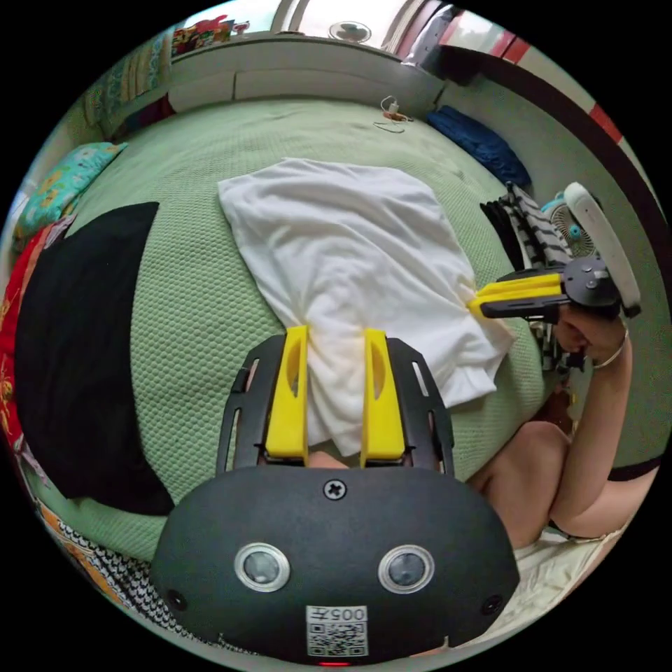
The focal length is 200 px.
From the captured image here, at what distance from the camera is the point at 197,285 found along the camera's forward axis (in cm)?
20.6

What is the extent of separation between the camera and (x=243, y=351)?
0.666 ft

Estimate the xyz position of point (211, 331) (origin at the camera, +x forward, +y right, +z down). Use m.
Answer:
(0.199, -0.148, -0.012)

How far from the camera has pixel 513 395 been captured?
0.271 m

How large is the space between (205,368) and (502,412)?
448mm

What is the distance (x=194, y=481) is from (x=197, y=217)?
1.214 ft

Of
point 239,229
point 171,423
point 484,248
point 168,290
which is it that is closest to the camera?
point 171,423

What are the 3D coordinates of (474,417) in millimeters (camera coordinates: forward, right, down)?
(243, 204, 114)

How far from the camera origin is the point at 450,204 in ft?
1.238

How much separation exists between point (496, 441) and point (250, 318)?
1.416 feet

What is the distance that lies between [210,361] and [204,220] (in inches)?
8.72

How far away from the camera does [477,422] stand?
24.3cm

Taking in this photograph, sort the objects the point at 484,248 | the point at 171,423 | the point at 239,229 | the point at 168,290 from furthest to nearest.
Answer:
the point at 484,248, the point at 239,229, the point at 168,290, the point at 171,423

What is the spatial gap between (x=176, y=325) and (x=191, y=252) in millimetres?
109

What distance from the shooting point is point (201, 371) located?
187mm

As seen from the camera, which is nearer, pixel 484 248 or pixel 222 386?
pixel 222 386

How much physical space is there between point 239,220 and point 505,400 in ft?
1.690

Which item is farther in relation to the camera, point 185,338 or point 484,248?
point 484,248

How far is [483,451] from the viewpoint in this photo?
0.799 ft

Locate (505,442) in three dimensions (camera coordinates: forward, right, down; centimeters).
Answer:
(26.2, 31.1, 18.8)

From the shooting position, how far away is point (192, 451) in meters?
0.164

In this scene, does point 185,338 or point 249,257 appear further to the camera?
point 249,257

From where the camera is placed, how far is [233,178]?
252 mm
